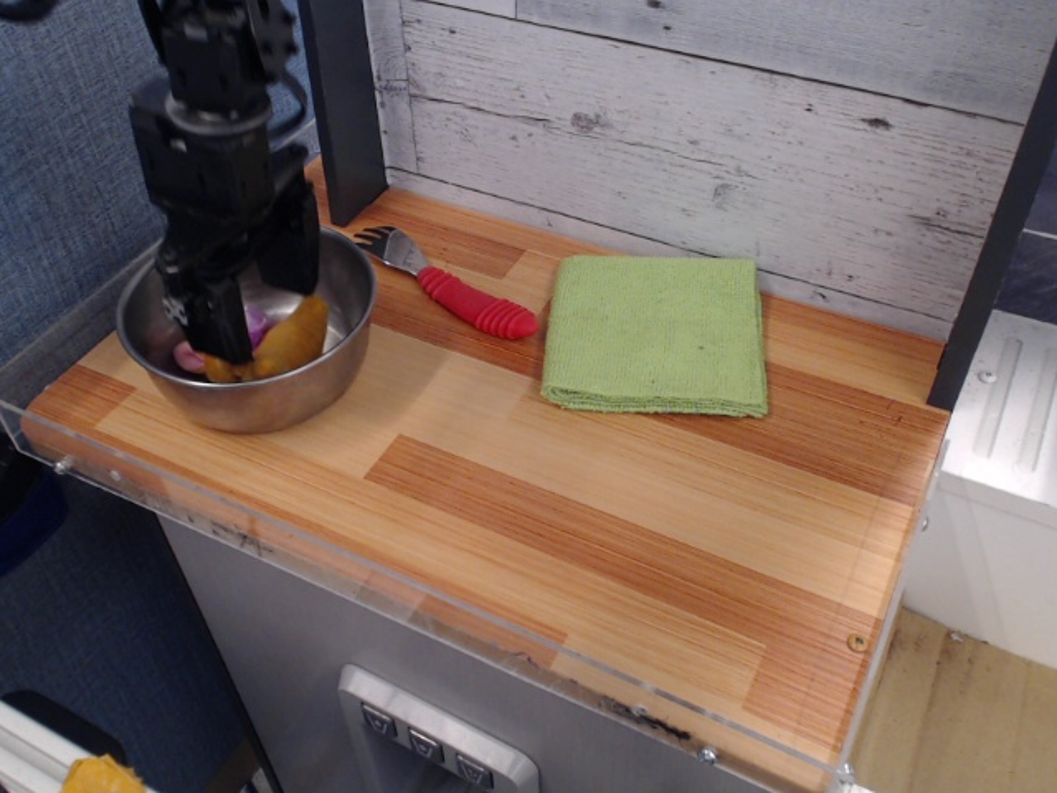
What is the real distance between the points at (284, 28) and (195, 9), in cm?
3.3
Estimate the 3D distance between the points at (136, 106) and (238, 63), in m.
0.051
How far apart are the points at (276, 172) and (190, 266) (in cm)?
6.3
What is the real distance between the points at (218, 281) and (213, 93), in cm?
7.4
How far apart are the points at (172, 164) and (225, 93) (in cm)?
4.4
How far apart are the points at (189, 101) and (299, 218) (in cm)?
8.3
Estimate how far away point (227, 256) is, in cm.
42.3
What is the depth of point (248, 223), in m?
0.415
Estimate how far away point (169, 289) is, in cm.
41.2
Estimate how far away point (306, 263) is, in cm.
47.0
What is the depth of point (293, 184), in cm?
45.3
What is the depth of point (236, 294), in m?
0.417
